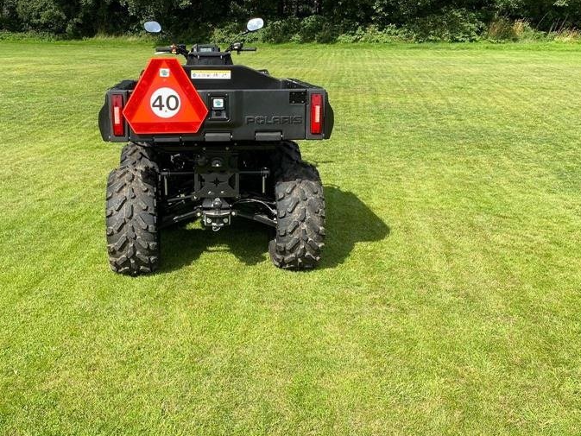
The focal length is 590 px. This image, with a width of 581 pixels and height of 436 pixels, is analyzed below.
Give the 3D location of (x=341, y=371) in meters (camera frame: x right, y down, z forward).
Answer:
(0.26, 0.79, 3.15)

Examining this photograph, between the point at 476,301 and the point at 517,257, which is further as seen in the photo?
the point at 517,257

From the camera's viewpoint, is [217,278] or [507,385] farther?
[217,278]

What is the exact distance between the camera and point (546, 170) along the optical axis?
7311 millimetres

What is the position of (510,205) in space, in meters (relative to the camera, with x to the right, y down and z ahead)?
(2.15, -0.14, 6.04)

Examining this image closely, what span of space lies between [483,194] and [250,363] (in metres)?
4.01

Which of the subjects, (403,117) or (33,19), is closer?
(403,117)

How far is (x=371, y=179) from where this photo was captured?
269 inches

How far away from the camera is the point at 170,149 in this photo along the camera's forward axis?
13.9 feet

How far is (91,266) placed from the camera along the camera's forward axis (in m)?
4.25

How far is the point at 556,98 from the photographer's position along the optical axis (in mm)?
12688

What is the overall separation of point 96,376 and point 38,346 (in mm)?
477

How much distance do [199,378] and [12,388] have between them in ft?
3.03

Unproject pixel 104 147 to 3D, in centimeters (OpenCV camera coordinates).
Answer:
(-263, -100, 808)

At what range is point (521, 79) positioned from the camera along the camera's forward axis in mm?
15890

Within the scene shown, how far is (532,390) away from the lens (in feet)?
10.2

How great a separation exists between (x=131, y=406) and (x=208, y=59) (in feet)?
8.80

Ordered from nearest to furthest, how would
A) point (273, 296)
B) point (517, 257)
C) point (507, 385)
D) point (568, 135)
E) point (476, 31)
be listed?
point (507, 385) < point (273, 296) < point (517, 257) < point (568, 135) < point (476, 31)

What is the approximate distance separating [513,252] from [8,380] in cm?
376

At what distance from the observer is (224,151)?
406cm

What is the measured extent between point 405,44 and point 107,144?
86.2 ft

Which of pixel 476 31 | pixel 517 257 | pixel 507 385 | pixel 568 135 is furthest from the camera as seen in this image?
pixel 476 31

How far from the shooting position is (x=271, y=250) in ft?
14.3
